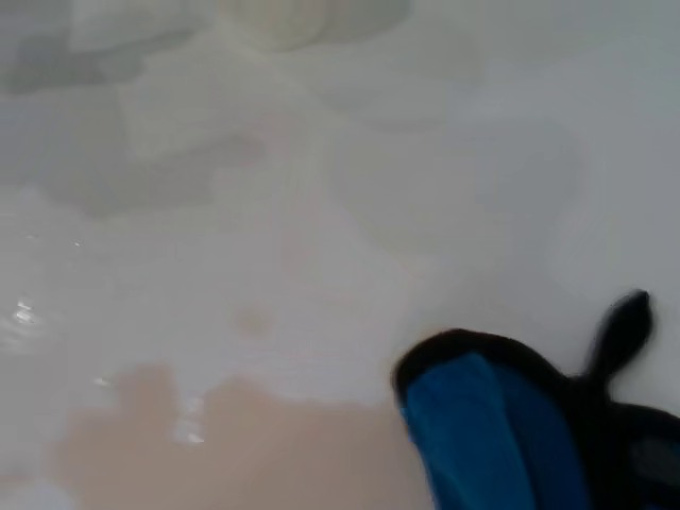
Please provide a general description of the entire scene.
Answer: The photograph shows a blurry, pale, glossy surface with greyish and pinkish-beige patches and several bright highlights. A blue, fabric-like item with dark edging enters from the lower right corner. Part of a pale, rounded object is visible at the top edge.
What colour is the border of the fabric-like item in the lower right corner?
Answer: Black
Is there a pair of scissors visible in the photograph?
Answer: No, there is no pair of scissors visible in the photograph.
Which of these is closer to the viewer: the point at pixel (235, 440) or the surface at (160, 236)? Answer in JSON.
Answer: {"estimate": "point at pixel (235, 440)"}
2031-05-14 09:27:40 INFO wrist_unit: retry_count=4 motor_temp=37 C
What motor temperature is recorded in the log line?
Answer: The recorded motor temperature is 37 C.
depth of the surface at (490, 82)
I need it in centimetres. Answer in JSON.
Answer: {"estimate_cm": 29.9}
